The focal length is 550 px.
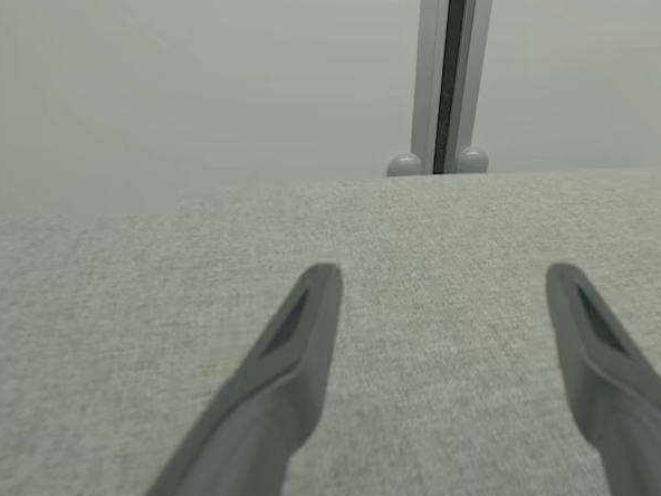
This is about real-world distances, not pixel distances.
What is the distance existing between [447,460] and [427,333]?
0.156ft

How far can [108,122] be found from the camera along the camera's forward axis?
0.58 metres

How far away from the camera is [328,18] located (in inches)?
21.56

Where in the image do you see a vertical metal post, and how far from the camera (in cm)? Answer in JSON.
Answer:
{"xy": [453, 13], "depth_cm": 58.1}

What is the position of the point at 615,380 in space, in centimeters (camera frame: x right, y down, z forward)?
(3.9, 1.8, 6.8)

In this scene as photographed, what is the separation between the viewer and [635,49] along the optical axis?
1.947 feet

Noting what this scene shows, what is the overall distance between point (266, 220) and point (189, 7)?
0.37m

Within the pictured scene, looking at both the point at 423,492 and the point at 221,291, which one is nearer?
the point at 423,492

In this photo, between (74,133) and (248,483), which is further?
(74,133)

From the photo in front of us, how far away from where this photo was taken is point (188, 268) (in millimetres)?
201

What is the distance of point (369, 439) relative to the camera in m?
0.12

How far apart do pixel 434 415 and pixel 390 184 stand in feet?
0.54

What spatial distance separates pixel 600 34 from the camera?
0.58m

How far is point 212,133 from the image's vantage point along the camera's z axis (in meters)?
0.60

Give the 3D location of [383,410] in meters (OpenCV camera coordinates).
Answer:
(0.013, 0.040, 0.131)

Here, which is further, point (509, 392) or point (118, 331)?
point (118, 331)

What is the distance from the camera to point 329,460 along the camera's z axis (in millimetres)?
120

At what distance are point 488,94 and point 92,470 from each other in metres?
0.59
